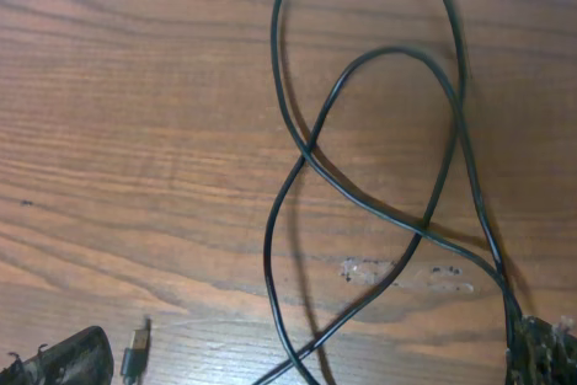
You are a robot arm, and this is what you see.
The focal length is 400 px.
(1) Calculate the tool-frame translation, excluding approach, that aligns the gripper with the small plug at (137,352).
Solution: 4.5 inches left / 4.9 inches down.
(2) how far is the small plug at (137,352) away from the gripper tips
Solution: 8.5 inches.
